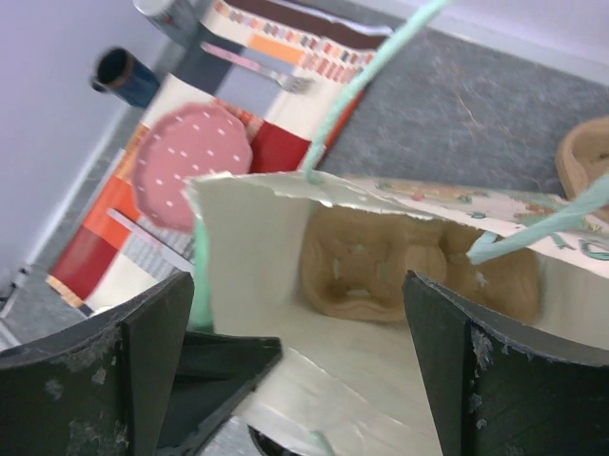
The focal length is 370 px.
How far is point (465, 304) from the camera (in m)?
0.107
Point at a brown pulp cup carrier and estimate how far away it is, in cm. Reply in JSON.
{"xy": [582, 157], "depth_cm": 38.6}
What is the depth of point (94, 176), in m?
0.611
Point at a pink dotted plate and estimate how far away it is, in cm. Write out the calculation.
Location: (197, 140)
Edge pixels: (141, 212), (232, 115)
Size in the image = sqrt((232 - 141)^2 + (212 - 115)^2) = 133 px
Actual size: about 19.6 cm
Depth = focal length * actual size / size in the image = 370 * 19.6 / 133 = 54.5 cm
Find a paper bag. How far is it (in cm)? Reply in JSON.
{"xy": [345, 384], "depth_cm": 21.8}
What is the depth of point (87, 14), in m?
0.563
